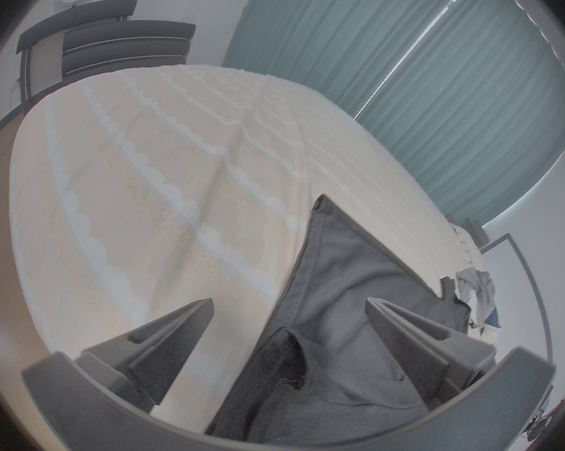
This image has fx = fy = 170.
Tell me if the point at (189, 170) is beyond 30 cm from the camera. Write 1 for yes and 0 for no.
0
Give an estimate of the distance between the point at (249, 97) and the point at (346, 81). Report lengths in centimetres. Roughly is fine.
about 131 cm
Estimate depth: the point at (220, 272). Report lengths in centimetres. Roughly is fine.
about 12 cm
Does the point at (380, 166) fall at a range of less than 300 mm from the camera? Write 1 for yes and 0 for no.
0
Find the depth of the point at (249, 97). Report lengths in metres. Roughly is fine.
about 0.32 m
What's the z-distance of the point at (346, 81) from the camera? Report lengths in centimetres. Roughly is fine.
about 104 cm
